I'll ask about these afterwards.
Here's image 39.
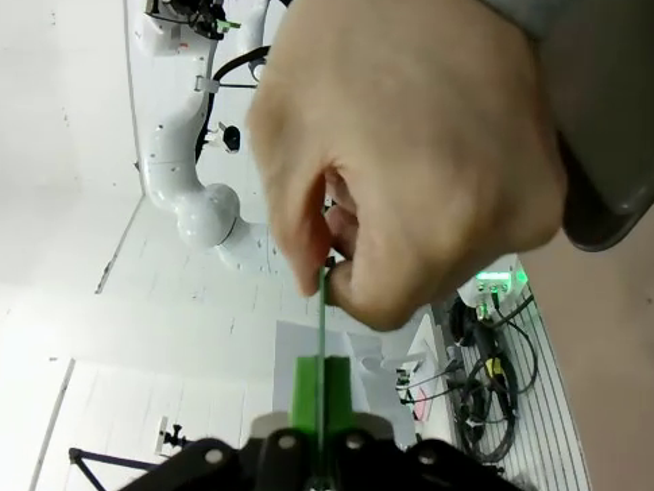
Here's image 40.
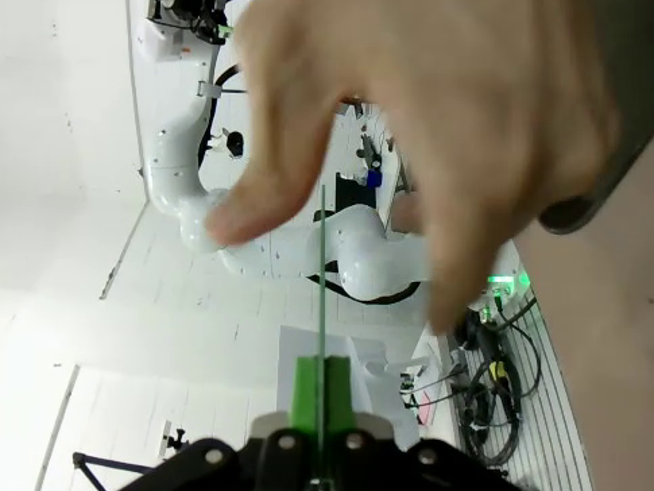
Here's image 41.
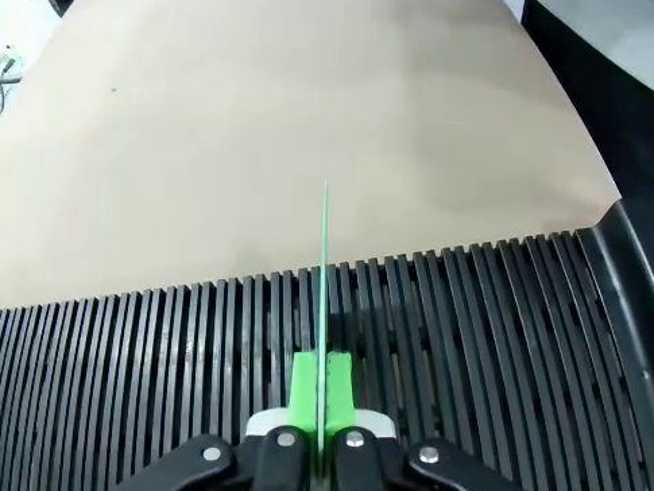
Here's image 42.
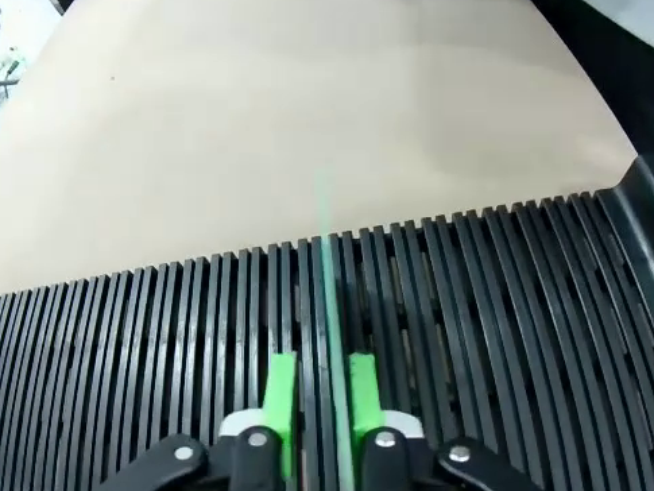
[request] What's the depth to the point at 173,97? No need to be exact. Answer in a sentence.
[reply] Looking through the camera, the point at 173,97 is about 0.4 m away.
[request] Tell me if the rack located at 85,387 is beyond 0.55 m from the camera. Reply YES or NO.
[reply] NO
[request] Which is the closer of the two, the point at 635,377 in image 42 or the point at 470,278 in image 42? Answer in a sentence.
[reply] Comparing how far the point at 635,377 in image 42 and the point at 470,278 in image 42 are from the camera, the nearer is the point at 635,377 in image 42.
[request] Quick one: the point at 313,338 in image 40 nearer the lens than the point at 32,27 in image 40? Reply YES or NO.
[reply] YES
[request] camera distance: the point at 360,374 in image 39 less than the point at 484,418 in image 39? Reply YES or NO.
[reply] NO
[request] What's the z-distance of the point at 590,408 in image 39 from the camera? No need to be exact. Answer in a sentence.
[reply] The point at 590,408 in image 39 has a depth from the camera of 0.5 m.
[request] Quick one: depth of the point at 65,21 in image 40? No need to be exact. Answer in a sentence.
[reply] From the lens, the point at 65,21 in image 40 is about 2.7 m away.
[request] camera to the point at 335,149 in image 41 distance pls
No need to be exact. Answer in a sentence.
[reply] The point at 335,149 in image 41 is at a depth of 0.3 m.
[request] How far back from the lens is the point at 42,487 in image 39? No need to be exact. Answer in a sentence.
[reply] Judging by eye, the point at 42,487 in image 39 is 2.0 m from the camera.
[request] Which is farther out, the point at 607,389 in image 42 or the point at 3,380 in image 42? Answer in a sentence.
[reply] Out of the point at 607,389 in image 42 and the point at 3,380 in image 42, the one further from the camera is the point at 3,380 in image 42.
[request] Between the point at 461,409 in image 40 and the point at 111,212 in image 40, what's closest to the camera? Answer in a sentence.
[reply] The point at 461,409 in image 40 and the point at 111,212 in image 40 differ in depth, and the closer of them is the point at 461,409 in image 40.
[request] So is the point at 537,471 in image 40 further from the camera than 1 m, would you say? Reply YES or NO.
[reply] NO
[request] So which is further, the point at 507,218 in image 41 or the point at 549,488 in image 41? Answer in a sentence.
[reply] Between the point at 507,218 in image 41 and the point at 549,488 in image 41, the greater distance from the camera belongs to the point at 507,218 in image 41.
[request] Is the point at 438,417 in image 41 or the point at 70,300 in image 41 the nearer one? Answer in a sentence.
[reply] In the depth comparison of the point at 438,417 in image 41 and the point at 70,300 in image 41, the closer one is the point at 438,417 in image 41.
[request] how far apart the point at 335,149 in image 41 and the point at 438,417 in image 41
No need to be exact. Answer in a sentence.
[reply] As the crow flies, the point at 335,149 in image 41 to the point at 438,417 in image 41 is 0.2 m.
